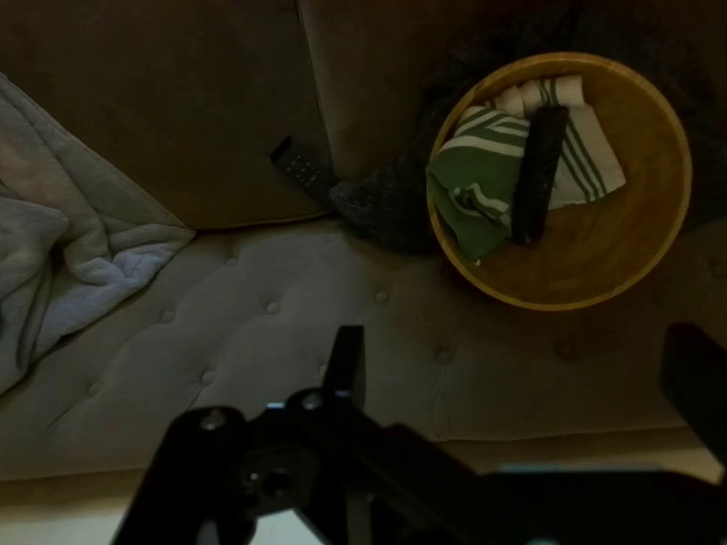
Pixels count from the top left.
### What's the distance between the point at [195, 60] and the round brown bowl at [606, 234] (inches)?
23 in

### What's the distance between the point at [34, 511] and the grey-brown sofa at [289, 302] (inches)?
17 in

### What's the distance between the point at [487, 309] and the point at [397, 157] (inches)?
10 in

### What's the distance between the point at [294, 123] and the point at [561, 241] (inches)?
16 in

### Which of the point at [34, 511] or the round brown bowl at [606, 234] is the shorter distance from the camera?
the round brown bowl at [606, 234]

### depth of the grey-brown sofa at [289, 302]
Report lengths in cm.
85 cm

